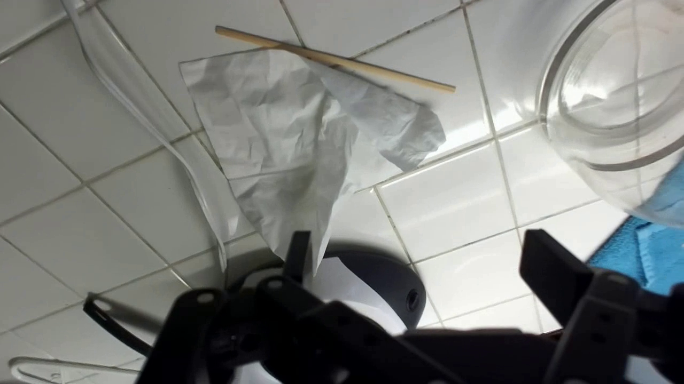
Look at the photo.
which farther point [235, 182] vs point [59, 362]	point [59, 362]
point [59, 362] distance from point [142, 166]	34.6 centimetres
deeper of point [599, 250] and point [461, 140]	point [599, 250]
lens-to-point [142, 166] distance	33.8 centimetres
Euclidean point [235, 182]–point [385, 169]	13.4 centimetres
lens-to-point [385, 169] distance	34.7 centimetres
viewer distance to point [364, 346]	8.3 centimetres
